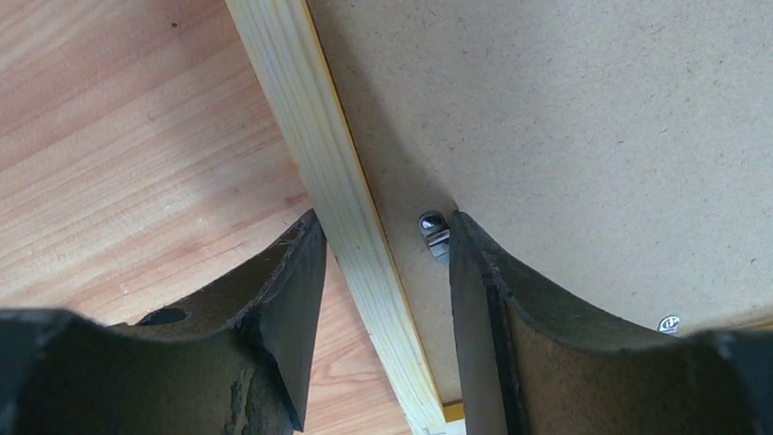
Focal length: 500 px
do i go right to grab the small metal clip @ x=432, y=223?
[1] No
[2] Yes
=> 2
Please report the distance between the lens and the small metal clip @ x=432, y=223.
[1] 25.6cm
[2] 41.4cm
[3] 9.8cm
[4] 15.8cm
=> 4
